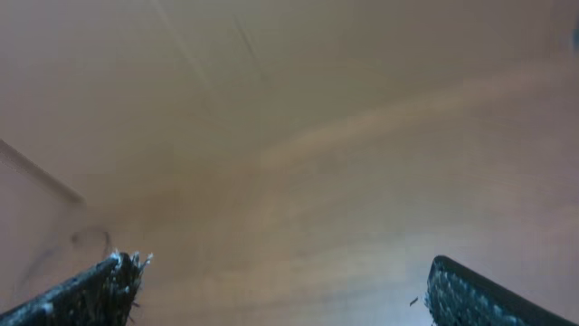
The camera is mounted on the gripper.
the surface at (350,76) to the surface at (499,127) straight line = 13 inches.
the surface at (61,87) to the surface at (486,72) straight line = 41 inches.
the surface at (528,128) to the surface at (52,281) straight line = 49 inches.
